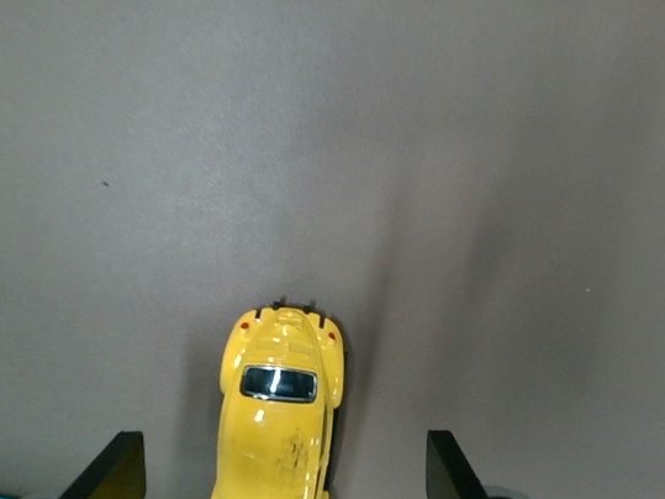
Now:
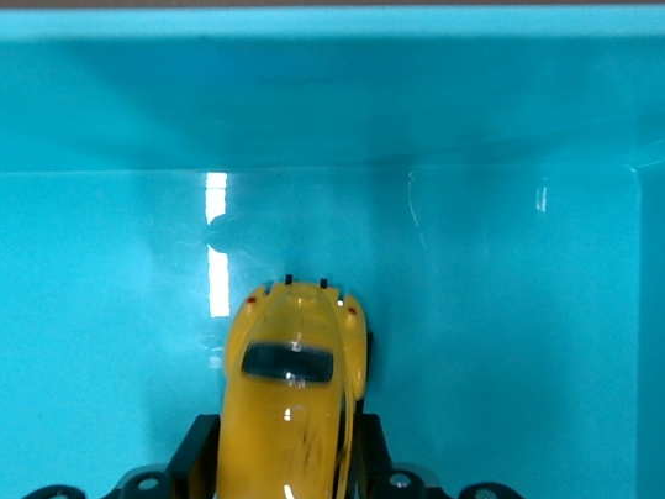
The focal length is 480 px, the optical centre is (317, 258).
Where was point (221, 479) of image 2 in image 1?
moved
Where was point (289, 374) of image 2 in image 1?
moved
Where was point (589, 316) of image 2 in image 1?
out of view
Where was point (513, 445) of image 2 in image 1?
out of view
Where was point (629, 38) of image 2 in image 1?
out of view
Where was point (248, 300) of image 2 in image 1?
moved
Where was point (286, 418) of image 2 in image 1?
moved
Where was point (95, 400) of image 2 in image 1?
out of view
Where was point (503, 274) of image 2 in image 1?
out of view
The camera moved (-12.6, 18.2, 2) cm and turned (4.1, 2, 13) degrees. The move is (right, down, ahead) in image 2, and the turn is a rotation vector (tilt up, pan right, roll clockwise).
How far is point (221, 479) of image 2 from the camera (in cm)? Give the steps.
In image 1: it moved, so can't triangulate
Depth ≈ 13.7 cm
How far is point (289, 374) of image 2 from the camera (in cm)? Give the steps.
In image 1: it moved, so can't triangulate
Depth ≈ 13.9 cm
